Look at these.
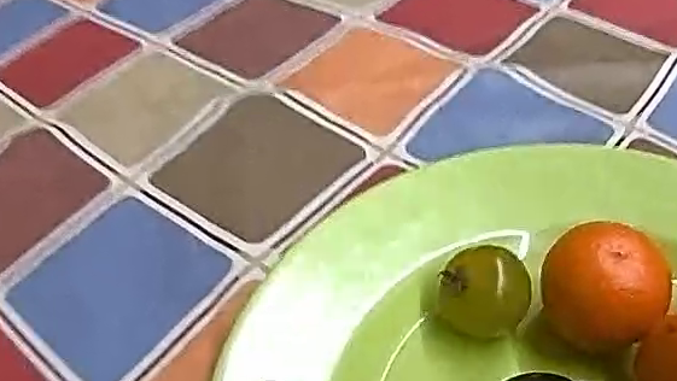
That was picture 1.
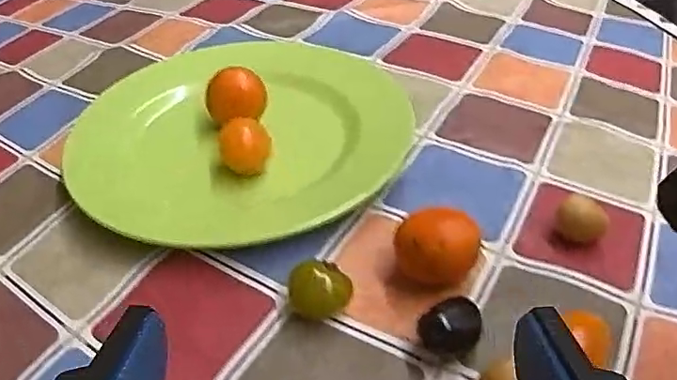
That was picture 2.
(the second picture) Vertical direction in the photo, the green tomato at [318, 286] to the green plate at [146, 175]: up.
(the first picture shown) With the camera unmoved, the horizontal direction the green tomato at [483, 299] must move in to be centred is left.
